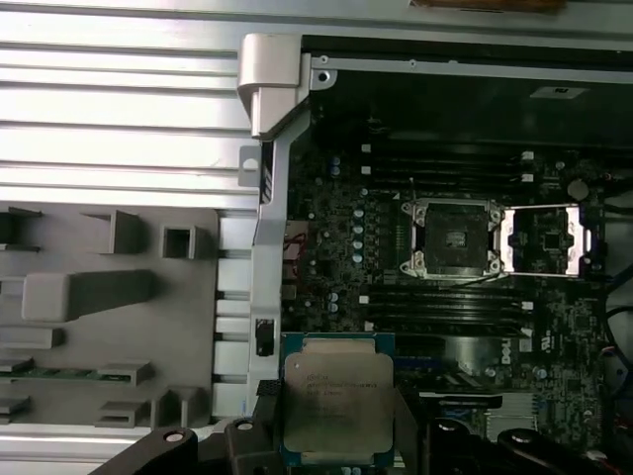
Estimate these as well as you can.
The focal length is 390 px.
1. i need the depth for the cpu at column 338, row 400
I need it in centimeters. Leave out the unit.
15.1
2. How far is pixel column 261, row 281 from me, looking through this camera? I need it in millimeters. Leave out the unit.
210
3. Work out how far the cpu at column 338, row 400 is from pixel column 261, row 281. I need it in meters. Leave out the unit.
0.081
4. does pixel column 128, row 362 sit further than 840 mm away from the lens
No
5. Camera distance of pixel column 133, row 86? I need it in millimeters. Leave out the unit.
390
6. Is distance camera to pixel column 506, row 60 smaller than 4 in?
No
